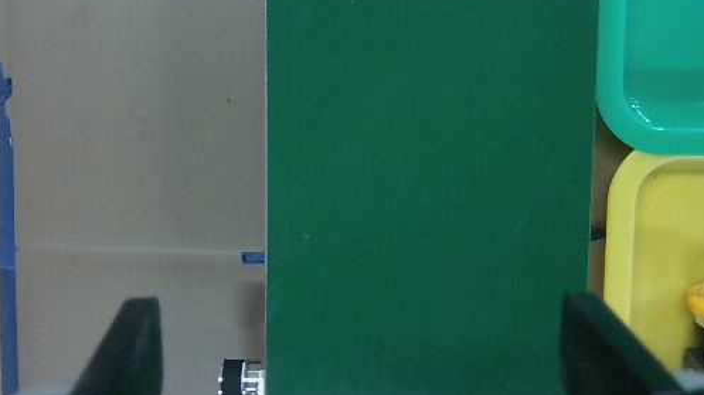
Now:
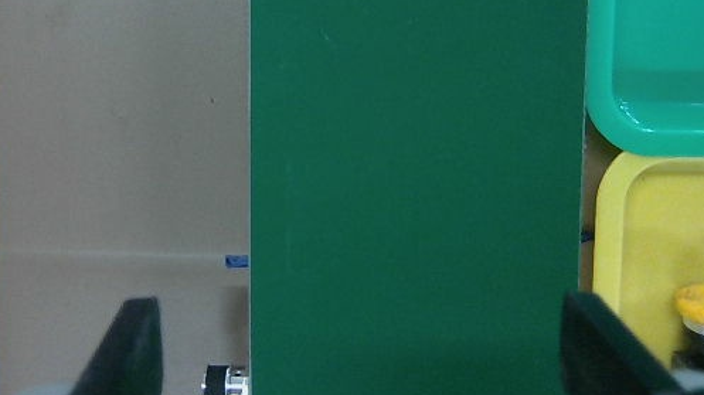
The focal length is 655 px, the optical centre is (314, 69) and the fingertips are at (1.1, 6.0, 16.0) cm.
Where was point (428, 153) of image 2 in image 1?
[440, 155]
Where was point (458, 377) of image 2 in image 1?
[467, 377]
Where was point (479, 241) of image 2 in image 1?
[490, 242]
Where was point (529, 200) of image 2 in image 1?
[539, 199]
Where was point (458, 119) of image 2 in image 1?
[470, 121]
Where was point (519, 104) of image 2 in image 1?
[530, 104]
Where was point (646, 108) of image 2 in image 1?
[657, 106]
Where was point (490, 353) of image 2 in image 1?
[500, 353]
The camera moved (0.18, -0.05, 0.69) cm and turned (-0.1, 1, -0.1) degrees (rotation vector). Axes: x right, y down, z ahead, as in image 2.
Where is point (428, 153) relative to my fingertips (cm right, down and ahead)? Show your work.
Same point in image 1: (440, 155)
Lens distortion: small
With the camera's turn undone = (440, 155) rotated by (0.1, -1, 0.1) degrees = (428, 154)
Parallax in y = 154 − 153 = 1 px, too small to triangulate
Estimated depth ≈ 29.1 cm
Right of the camera = (x − centre x) × depth / focal length = (428 − 314) × 29.1 / 655 = 5.1 cm
Down from the camera = (y − centre y) × depth / focal length = (153 − 69) × 29.1 / 655 = 3.7 cm
From the fingertips = (right, down, depth) − fingertips = (5.1, 3.7, 29.1) − (1.1, 6.0, 16.0) = (4.0, -2.3, 13.1) cm
If I closed now, would that point be between the fingertips? no
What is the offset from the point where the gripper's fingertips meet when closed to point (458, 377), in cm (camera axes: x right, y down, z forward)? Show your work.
Same point in image 1: (467, 377)
Lens distortion: small
With the camera's turn undone = (467, 377) rotated by (0.1, -1, 0.1) degrees = (454, 375)
Parallax in x = 454 − 458 = -4 px, too small to triangulate
Estimated depth ≈ 29.9 cm
Right of the camera = (x − centre x) × depth / focal length = (458 − 314) × 29.9 / 655 = 6.6 cm
Down from the camera = (y − centre y) × depth / focal length = (377 − 69) × 29.9 / 655 = 14.1 cm
From the fingertips = (right, down, depth) − fingertips = (6.6, 14.1, 29.9) − (1.1, 6.0, 16.0) = (5.5, 8.1, 13.9) cm
If I closed now, would that point be between the fingertips? no
